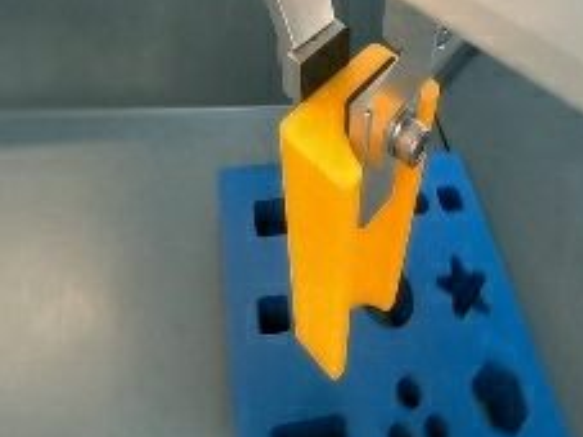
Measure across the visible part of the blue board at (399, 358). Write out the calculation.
Actual size ≈ 22.6 cm
Endpoints: (229, 371), (532, 349)
Size in the image = √((532 - 229)² + (371 - 349)²) = 304 px
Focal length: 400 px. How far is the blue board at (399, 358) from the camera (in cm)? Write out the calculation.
Depth = focal length × actual size / size in the image = 400 × 22.6 / 304 = 29.7 cm
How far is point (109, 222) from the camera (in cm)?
36.3
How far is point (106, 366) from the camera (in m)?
0.308
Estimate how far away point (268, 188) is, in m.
0.339
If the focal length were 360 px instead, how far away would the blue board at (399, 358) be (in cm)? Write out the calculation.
Depth = focal length × actual size / size in the image = 360 × 22.6 / 304 = 26.8 cm
